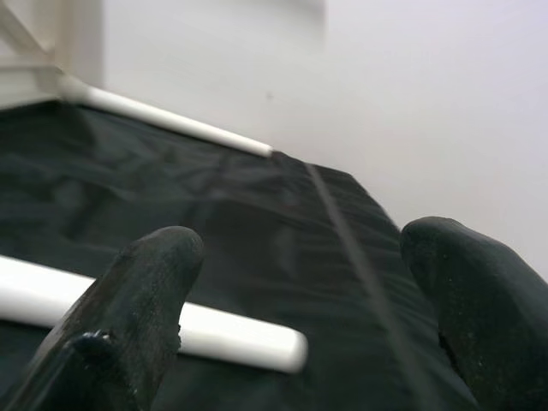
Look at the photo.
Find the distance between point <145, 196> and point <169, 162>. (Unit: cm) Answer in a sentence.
Between point <145, 196> and point <169, 162>, the distance is 11.9 cm.
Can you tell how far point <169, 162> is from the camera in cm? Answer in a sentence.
From the lens, point <169, 162> is about 45.9 cm away.
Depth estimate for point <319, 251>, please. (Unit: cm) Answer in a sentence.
The camera's distance to point <319, 251> comes out to 35.9 cm.
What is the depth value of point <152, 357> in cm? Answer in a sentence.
In this image, the depth of point <152, 357> is roughly 6.9 cm.
